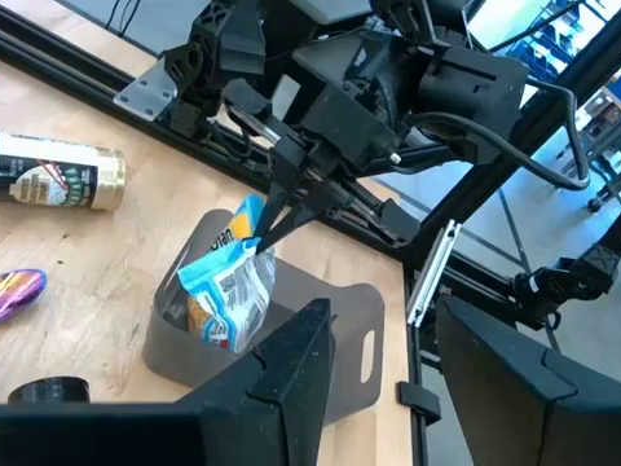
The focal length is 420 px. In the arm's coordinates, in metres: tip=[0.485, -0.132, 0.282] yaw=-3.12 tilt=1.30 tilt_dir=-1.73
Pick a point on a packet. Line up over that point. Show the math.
Packet: pixel (225, 280)
Spot straight below the gripper: below the picture
Gap right in the picture: about -0.012 m
Gap up in the picture: about 0.138 m
Picture right, in the arm's axes = (cos(yaw), sin(yaw)) = (cos(-3.12), sin(-3.12)) = (-1.000, -0.022)
Picture up, in the arm's axes = (-sin(yaw), cos(yaw)) = (0.022, -1.000)
Move = gap right * picture right + gap up * picture up = -0.012 * (-1.000, -0.022) + 0.138 * (0.022, -1.000) = (0.015, -0.138) m
Target = tip + move = (0.485, -0.132) + (0.015, -0.138) = (0.500, -0.270) m
Distance to move = sqrt(0.015^2 + (-0.138)^2) = 0.139 m
Lined up to begin with (within 0.02 m)? 0.139 >= 0.02, so no
